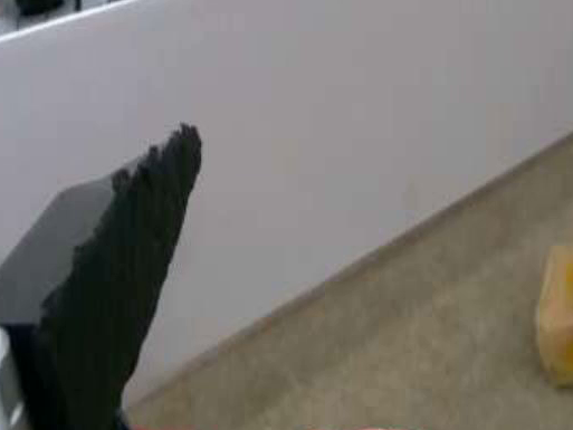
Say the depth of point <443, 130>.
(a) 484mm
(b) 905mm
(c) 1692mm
b
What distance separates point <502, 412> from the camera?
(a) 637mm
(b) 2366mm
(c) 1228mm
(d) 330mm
a
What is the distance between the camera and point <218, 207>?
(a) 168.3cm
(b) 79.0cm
b
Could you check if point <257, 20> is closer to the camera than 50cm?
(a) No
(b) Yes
a
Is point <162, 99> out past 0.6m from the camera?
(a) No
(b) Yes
b
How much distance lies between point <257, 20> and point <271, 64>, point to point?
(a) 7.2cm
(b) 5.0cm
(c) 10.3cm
b
